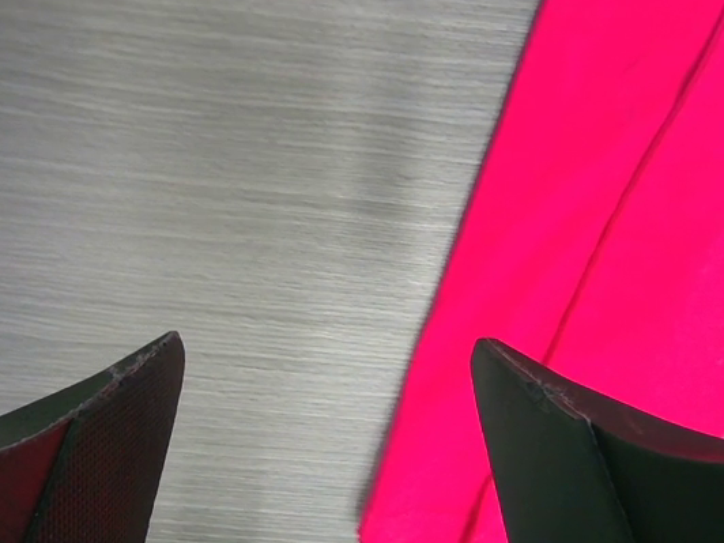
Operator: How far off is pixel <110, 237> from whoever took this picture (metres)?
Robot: Roughly 0.291 metres.
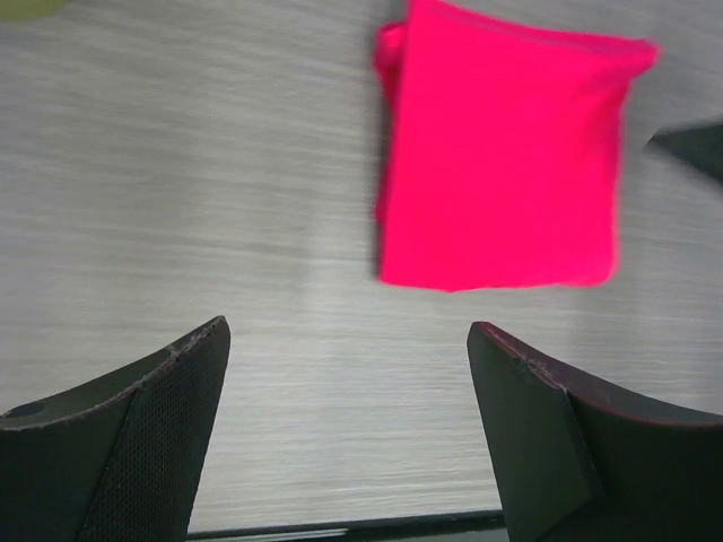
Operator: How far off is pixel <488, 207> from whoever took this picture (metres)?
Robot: Roughly 0.391 metres.
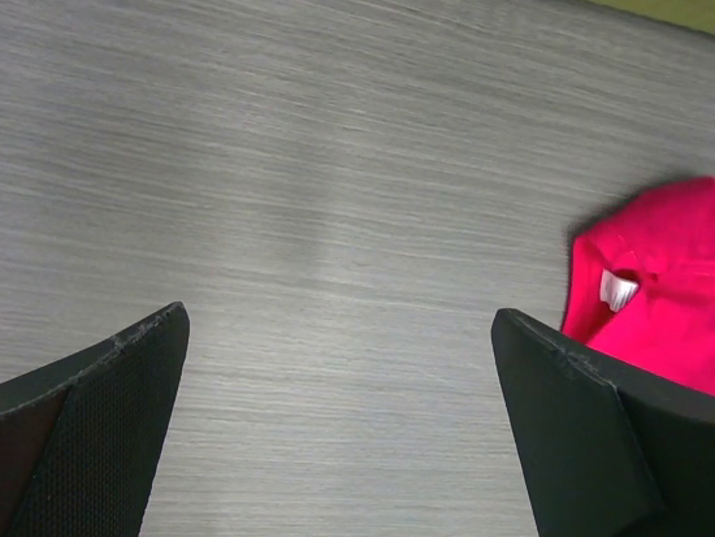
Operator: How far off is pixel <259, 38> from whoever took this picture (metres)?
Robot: Roughly 0.322 metres.
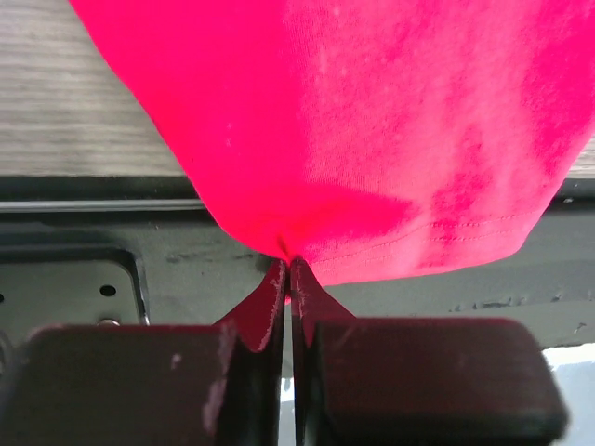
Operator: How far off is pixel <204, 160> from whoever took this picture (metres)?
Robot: Roughly 0.126 metres.
